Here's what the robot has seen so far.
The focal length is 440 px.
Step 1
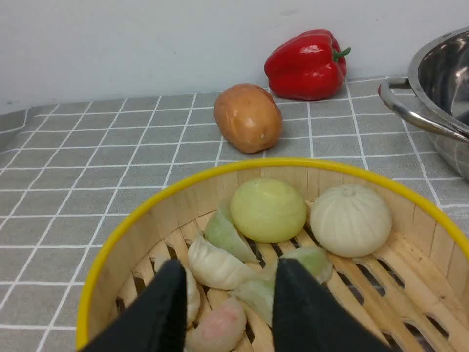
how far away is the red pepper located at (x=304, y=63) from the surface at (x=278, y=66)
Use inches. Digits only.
1.2
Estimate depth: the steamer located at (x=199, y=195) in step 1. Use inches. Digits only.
13.6
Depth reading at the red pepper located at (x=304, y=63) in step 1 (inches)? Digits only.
18.9
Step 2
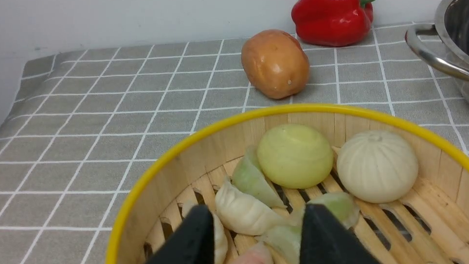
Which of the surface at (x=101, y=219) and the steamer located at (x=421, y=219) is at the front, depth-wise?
steamer located at (x=421, y=219)
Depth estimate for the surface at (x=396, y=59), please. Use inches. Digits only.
18.3
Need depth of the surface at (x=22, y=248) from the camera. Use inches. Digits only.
13.1
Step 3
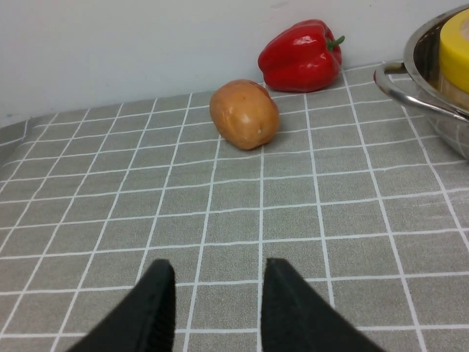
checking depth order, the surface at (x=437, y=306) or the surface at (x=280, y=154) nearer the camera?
surface at (x=437, y=306)
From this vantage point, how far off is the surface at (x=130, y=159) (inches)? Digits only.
18.2
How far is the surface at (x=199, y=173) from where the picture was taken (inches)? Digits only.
16.6
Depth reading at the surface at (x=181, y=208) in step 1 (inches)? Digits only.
13.4
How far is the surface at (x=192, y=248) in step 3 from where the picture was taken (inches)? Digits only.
13.6
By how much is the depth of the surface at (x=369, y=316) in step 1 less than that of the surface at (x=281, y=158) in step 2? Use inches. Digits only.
1.6
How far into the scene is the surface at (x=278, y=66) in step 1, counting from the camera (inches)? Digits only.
19.6
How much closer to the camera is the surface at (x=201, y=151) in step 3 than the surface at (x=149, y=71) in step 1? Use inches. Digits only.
4.2
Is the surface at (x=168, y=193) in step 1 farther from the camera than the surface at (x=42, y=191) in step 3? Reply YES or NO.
NO
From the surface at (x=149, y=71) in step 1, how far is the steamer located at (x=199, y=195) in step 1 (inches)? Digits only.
10.7
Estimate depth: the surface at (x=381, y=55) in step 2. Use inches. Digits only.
18.7
